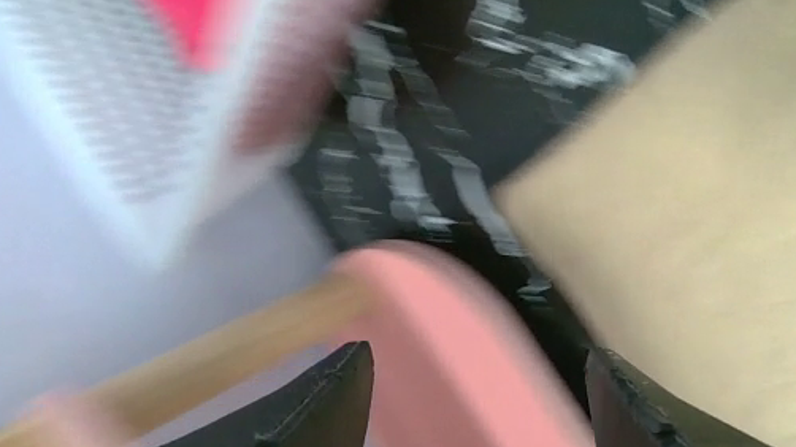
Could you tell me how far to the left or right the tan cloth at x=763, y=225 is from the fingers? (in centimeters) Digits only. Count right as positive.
+9.9
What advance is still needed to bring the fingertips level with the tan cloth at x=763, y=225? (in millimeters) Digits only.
75
